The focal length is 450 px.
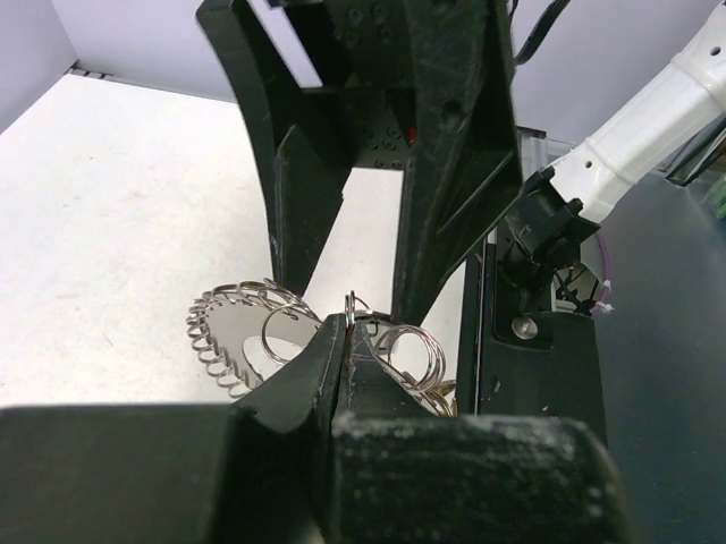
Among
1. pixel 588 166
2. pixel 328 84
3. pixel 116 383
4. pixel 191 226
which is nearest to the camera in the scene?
pixel 328 84

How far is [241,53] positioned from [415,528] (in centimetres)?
17.0

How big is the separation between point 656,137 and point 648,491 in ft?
1.103

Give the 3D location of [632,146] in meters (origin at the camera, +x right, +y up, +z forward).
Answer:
(0.240, 0.115, 0.389)

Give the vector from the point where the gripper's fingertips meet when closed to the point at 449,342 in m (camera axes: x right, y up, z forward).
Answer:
(0.107, -0.058, 0.362)

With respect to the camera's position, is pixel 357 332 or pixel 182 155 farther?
pixel 182 155

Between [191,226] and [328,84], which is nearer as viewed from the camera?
[328,84]

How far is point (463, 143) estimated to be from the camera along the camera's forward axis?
14.1 cm

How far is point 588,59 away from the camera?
0.624 m

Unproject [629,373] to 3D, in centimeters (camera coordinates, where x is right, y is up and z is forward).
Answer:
(30.6, -11.0, 50.3)

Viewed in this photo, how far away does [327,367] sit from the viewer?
98 mm

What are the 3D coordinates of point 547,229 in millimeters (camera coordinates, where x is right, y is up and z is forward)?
(187, 48, 445)

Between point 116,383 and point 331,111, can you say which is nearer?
point 331,111

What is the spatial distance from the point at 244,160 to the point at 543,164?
1.508 ft

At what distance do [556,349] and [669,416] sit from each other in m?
0.133

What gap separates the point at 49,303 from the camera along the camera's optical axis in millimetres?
500

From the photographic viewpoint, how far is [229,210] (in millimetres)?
597

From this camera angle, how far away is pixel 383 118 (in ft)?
0.574

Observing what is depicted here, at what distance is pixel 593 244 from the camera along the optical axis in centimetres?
61.2

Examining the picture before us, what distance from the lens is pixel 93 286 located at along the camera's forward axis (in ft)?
1.698

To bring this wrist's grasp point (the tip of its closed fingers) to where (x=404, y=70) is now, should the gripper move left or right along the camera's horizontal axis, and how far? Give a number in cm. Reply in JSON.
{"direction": "right", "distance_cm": 2.0}

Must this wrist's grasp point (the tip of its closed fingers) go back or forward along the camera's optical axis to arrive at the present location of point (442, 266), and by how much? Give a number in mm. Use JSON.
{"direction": "forward", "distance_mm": 21}

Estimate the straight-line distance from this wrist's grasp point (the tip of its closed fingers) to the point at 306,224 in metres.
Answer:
0.060

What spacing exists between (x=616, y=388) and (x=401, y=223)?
454 millimetres

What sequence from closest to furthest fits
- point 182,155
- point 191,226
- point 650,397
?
point 650,397 → point 191,226 → point 182,155

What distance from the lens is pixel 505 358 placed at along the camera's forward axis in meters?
0.503
